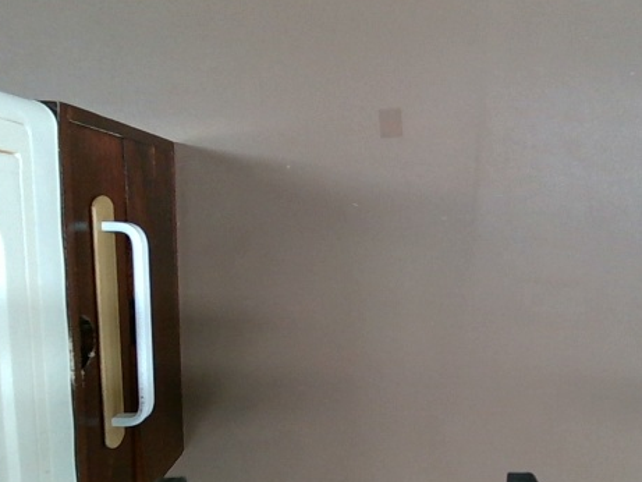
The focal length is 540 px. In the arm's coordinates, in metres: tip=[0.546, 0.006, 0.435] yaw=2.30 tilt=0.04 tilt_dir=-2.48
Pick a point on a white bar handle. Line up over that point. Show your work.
White bar handle: pixel (137, 236)
Where the gripper would land: (370, 281)
Gap right in the image ≈ -0.188 m
Gap up in the image ≈ 0.058 m
Image right, in the arm's axes = (cos(yaw), sin(yaw)) = (cos(2.30), sin(2.30)) = (-0.666, 0.746)
Image up, in the arm's axes = (-sin(yaw), cos(yaw)) = (-0.746, -0.666)
Move = gap right · image right + gap up · image up = -0.188 · (-0.666, 0.746) + 0.058 · (-0.746, -0.666) = (0.082, -0.179) m
New position = tip + move = (0.546, 0.006) + (0.082, -0.179) = (0.628, -0.173) m
Distance to move = √(0.082² + (-0.179)²) = 0.197 m
Lined up before the move (within 0.02 m)? 0.197 ≥ 0.02, so no
